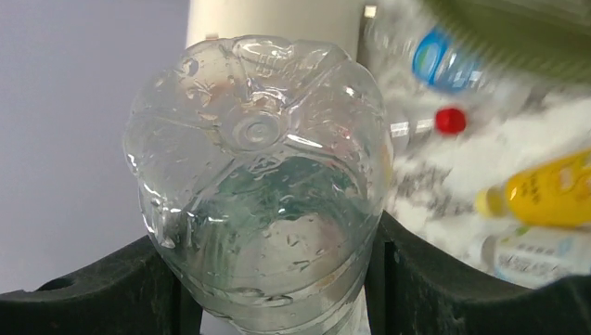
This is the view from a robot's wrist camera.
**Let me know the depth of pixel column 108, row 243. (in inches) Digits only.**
31.7

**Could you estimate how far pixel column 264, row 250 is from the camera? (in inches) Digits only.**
3.7

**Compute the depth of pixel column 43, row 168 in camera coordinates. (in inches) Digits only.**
29.4

